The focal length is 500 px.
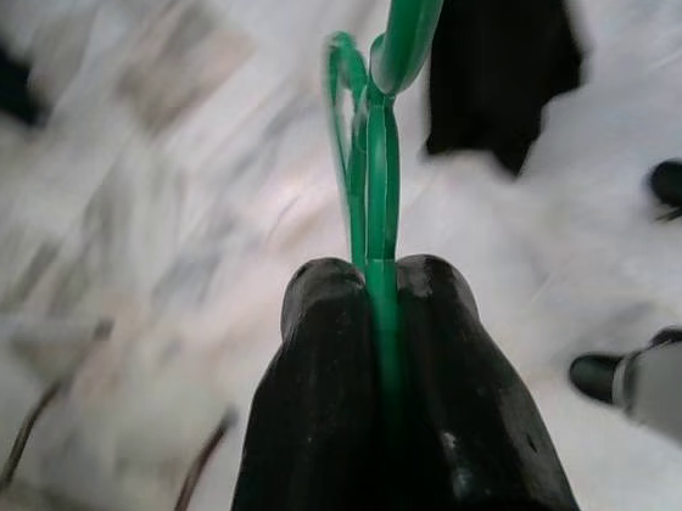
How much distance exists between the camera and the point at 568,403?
69.6 centimetres

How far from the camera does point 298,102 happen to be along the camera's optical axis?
3.100ft

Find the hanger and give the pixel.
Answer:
(368, 183)

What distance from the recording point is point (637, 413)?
406 mm

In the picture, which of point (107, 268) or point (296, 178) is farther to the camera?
point (107, 268)

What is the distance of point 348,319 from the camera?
7.0cm

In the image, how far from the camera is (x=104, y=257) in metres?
1.092

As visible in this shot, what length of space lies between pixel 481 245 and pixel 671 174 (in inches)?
10.67

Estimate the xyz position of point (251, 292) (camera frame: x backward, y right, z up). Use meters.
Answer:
(-0.927, -0.166, -0.069)

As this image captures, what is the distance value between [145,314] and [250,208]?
314 millimetres

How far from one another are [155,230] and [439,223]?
0.595 metres

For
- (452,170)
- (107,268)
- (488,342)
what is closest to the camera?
(488,342)

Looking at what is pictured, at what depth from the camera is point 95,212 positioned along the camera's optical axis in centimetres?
112.8

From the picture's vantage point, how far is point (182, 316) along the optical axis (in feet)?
3.210

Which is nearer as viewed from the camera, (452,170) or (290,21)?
(452,170)

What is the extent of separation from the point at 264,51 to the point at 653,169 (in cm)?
72.7

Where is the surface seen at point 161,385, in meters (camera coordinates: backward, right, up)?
(-0.971, -0.350, -0.253)

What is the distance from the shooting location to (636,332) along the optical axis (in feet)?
2.208
